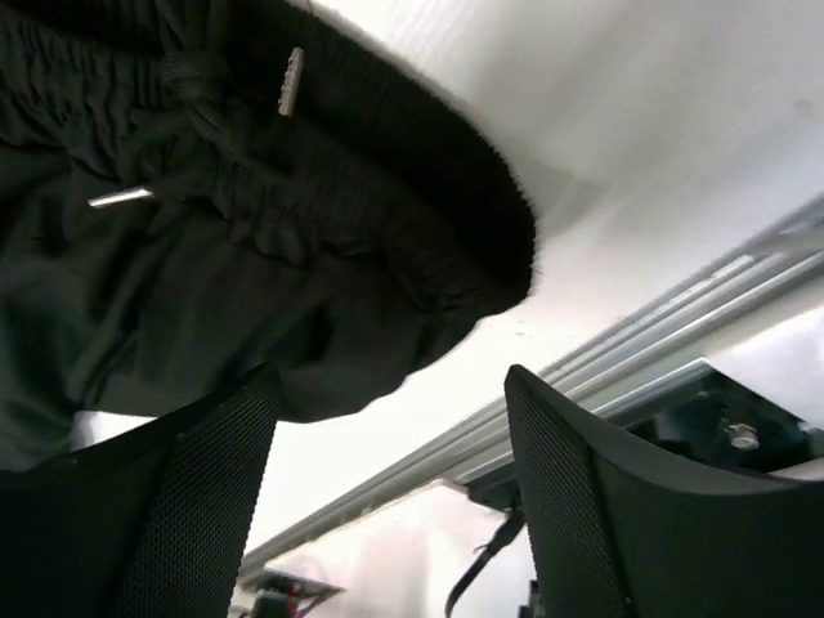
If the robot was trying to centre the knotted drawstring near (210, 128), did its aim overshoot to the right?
yes

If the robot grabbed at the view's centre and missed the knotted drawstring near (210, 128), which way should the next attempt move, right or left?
left

